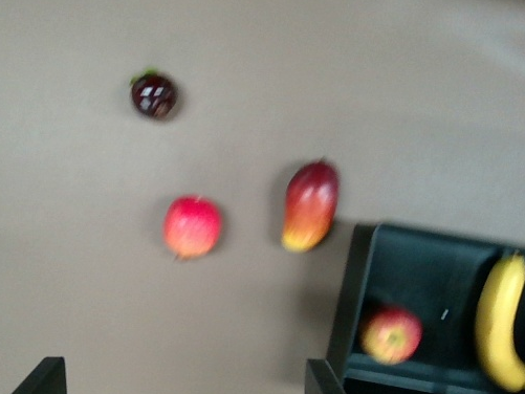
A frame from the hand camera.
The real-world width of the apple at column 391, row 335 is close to 7 cm.
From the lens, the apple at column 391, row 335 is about 51 cm away.
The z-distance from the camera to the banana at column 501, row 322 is 53 cm.
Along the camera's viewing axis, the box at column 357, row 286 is 50 cm out.
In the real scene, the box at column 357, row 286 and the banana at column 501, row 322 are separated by 21 cm, point to point.
